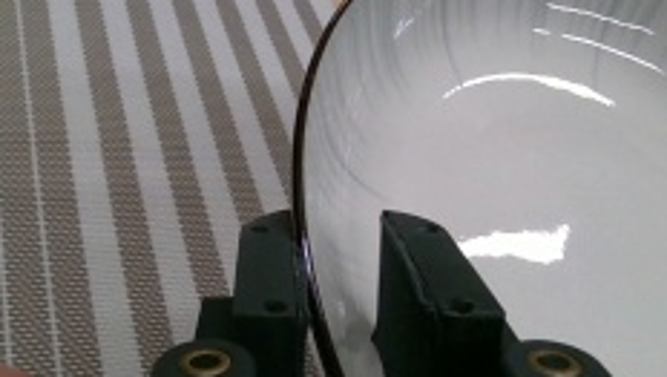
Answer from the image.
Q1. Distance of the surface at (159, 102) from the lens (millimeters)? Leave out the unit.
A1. 251

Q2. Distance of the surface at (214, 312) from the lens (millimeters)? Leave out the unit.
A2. 81

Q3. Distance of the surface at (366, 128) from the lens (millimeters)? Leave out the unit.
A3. 149

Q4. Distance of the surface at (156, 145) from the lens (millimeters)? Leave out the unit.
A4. 236

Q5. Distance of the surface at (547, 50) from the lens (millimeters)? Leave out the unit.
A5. 192

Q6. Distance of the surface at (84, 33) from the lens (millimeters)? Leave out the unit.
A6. 259

